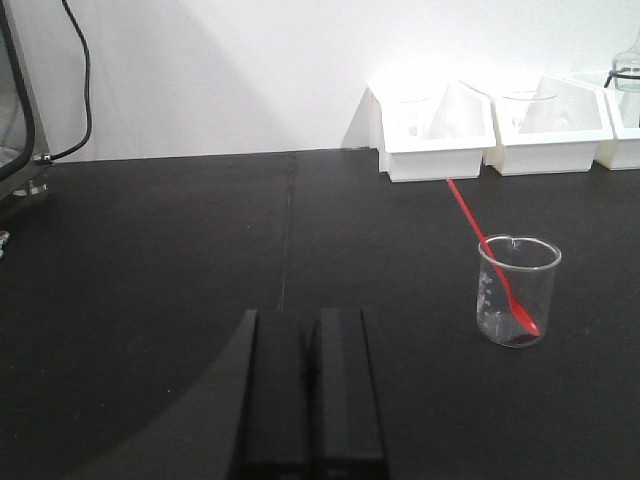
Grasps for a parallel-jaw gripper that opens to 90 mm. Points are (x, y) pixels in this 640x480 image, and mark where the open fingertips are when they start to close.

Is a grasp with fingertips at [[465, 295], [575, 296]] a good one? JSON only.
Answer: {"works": true}

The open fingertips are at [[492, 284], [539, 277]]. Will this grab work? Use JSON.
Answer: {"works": false, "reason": "too_narrow"}

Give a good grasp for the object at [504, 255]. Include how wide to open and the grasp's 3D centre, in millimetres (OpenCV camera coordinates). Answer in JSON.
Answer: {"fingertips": [[461, 272], [572, 289]], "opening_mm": 79, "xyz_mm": [161, 47, 385]}

